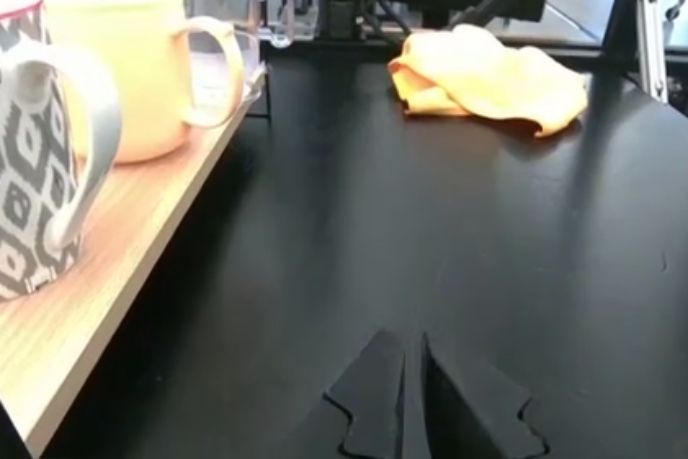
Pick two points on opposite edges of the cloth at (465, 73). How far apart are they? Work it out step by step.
Real size ≈ 20.6 cm
Opposite edges: (391, 61), (586, 95)
Apparent size = √((586 - 391)² + (95 - 61)²) = 198 px
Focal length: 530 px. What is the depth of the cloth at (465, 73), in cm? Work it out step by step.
Depth = focal length × real size / apparent size = 530 × 20.6 / 198 = 55.1 cm
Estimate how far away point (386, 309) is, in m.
0.29
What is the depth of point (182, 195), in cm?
25.7
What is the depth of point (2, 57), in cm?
14.6
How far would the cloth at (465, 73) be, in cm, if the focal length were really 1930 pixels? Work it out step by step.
Depth = focal length × real size / apparent size = 1930 × 20.6 / 198 = 200.8 cm
